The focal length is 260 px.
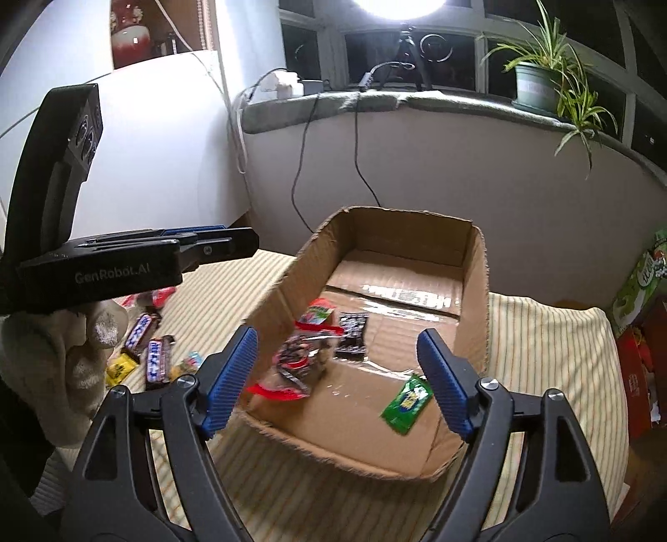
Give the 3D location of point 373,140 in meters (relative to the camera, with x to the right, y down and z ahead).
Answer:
(0.080, -0.257, 0.493)

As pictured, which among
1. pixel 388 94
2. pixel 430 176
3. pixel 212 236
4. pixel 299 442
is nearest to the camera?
pixel 212 236

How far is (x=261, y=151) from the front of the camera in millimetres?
619

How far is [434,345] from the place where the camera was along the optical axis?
97 millimetres

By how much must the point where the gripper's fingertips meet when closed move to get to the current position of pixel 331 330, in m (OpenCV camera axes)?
(-0.004, 0.022, 0.088)

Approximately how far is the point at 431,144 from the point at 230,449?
562mm

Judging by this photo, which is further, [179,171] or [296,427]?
[179,171]

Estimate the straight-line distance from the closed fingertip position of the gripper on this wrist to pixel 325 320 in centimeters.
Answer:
10.5

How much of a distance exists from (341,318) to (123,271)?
0.670 feet

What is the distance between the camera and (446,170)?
0.47 metres

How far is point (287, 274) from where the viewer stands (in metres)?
0.24

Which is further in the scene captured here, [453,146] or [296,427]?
[453,146]

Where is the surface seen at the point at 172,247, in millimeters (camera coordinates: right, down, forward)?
(-63, -6, 86)

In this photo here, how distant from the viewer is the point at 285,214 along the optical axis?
0.71 metres

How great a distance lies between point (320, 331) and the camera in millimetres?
219

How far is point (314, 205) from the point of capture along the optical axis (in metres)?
0.65

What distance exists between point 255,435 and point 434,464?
0.14 meters

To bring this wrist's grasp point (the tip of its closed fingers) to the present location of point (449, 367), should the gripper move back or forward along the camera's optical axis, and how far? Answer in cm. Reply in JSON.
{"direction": "back", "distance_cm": 4.7}

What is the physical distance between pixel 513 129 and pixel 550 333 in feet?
1.25

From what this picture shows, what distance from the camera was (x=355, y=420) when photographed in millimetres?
173

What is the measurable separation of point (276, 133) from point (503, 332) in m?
0.62

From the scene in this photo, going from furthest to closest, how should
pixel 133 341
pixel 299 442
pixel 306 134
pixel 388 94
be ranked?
pixel 306 134, pixel 388 94, pixel 133 341, pixel 299 442

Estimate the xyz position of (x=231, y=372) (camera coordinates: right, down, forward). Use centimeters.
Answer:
(-3.8, 4.0, 8.3)

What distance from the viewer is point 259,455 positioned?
158 millimetres

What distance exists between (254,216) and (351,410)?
700 mm

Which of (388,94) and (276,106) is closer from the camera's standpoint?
(388,94)

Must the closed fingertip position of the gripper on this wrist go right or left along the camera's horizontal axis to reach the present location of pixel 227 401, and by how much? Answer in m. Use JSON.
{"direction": "left", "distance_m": 0.039}
